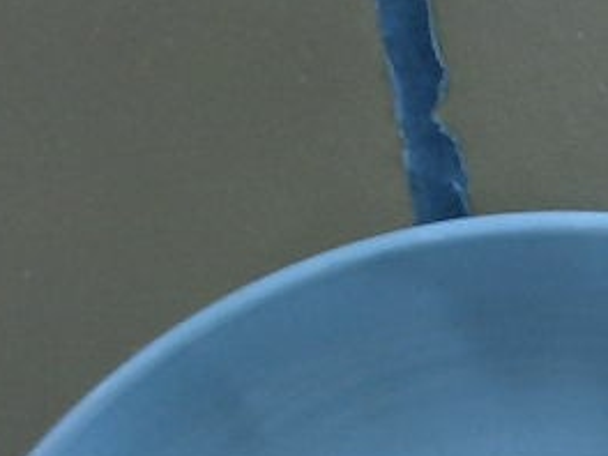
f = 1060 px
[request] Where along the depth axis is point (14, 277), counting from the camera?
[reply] Roughly 19.4 centimeters.
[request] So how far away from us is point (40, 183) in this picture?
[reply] Roughly 19.5 centimeters.
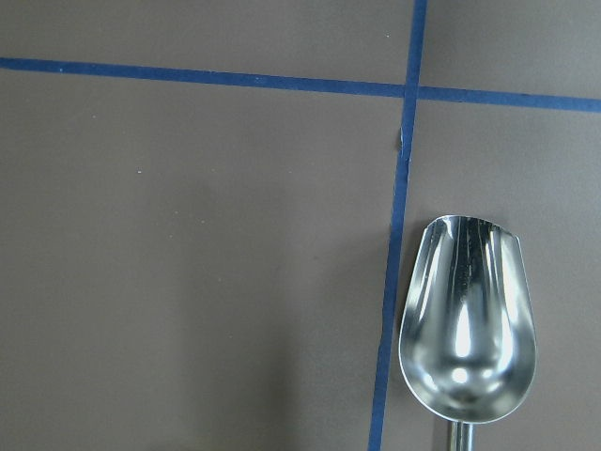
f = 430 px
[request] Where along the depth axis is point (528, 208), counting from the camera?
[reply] Roughly 34.1 centimeters.
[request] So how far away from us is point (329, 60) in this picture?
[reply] Roughly 34.5 centimeters.
